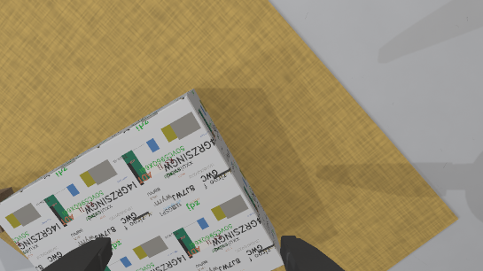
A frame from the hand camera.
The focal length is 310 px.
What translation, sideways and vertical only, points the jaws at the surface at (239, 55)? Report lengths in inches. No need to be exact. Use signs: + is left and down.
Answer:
[-1, -4]
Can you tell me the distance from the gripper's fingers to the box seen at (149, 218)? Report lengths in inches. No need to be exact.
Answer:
4
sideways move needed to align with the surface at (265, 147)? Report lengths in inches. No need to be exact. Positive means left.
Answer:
-2
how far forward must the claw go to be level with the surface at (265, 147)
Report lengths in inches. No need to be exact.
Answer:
5
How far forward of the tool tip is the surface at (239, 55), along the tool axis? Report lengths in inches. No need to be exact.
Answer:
5
